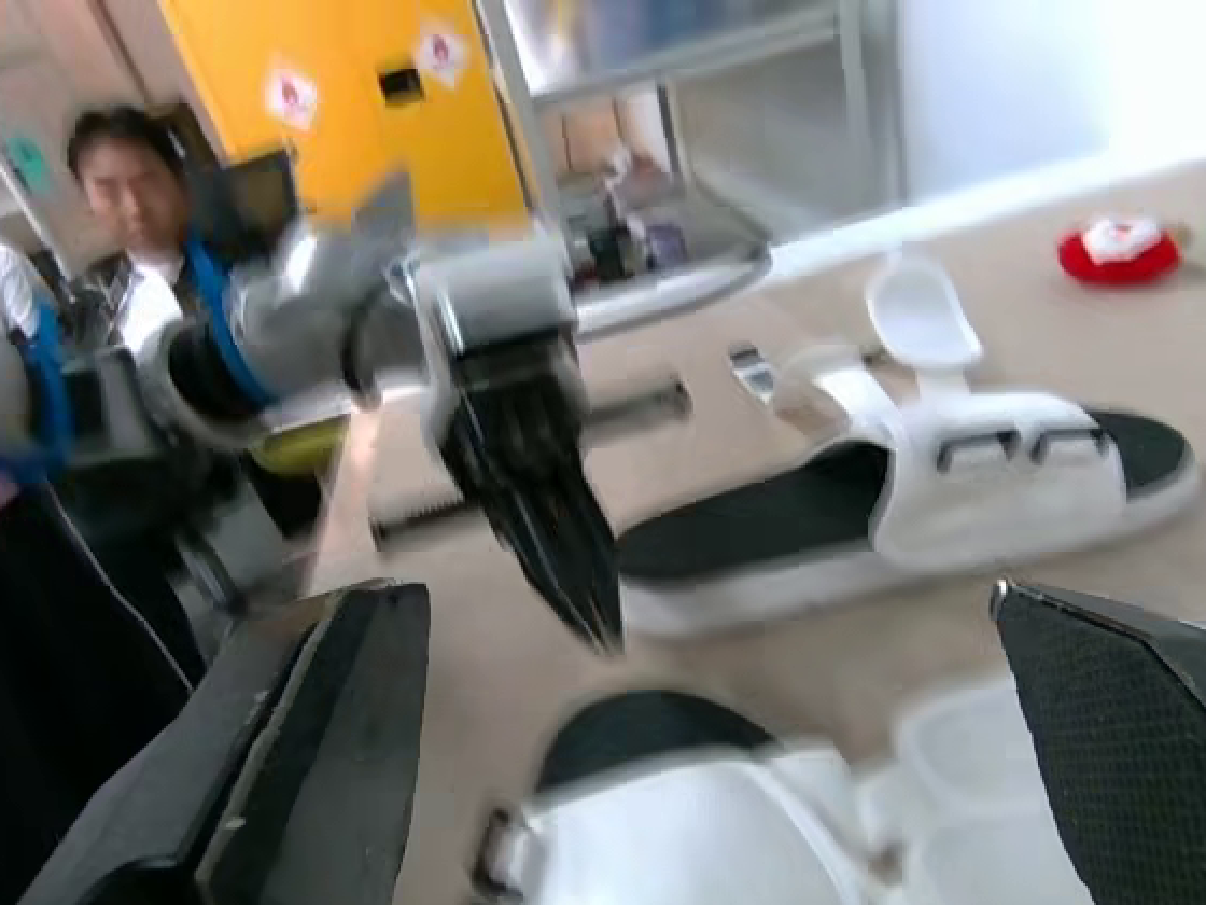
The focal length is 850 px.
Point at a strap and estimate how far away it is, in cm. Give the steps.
Position in the image: (1006, 475)
Opposite edges: (886, 488), (1120, 471)
Span in pixels = √((1120 − 886)² + (488 − 471)²) = 235 px
Physical span ≈ 9.6 cm
Depth = focal length × physical span ÷ span in pixels = 850 × 9.6 ÷ 235 = 34.7 cm
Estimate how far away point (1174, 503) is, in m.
0.340
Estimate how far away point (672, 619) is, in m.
0.355
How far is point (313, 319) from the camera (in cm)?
35.1
